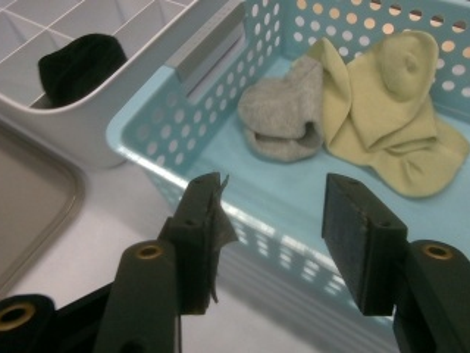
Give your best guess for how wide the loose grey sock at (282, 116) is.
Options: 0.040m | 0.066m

0.066m

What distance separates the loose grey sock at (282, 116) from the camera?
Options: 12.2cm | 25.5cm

25.5cm

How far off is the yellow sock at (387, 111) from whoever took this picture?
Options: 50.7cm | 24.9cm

24.9cm

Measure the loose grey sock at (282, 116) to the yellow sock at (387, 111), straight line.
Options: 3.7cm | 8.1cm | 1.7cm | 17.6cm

8.1cm

